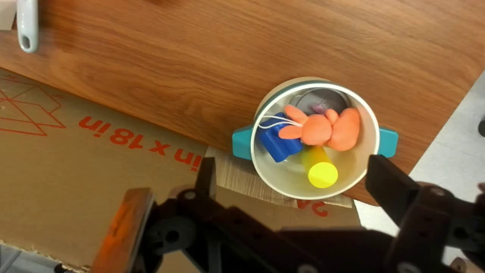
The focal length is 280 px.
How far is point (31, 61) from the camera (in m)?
0.327
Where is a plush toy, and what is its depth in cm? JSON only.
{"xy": [318, 131], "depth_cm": 28.8}
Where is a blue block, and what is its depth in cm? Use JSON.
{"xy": [278, 141], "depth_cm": 29.8}
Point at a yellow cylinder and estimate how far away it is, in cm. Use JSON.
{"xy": [323, 175], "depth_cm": 27.8}
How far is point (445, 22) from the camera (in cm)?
28.6
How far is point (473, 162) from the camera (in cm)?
119.7
